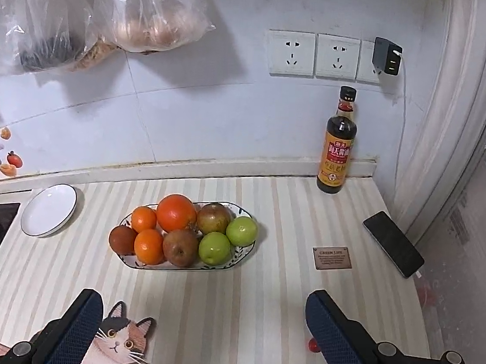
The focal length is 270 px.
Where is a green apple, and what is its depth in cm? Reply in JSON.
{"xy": [213, 251], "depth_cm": 44.9}
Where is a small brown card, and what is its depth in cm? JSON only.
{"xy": [327, 259], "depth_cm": 47.0}
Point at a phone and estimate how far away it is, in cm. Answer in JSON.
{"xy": [402, 253], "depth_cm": 43.8}
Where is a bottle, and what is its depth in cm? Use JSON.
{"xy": [341, 130], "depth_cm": 45.4}
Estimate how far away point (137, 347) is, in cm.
40.5
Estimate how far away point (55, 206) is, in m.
0.64
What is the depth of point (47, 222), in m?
0.61
